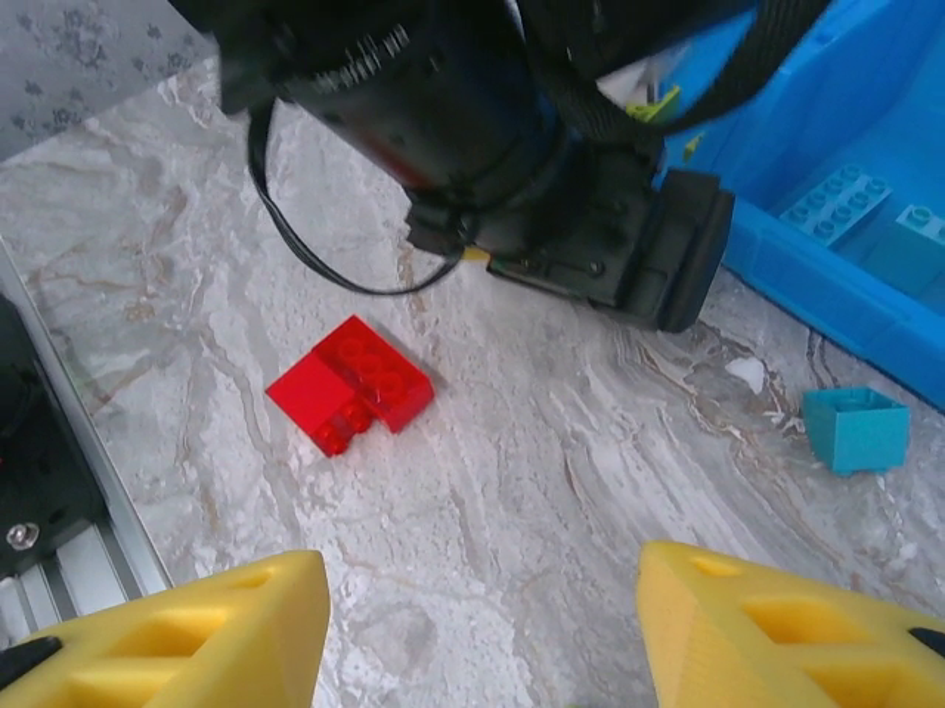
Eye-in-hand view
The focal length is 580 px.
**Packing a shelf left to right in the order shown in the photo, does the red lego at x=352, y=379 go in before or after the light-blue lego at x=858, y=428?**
before

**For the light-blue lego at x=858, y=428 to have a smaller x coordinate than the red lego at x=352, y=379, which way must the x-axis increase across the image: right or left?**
left

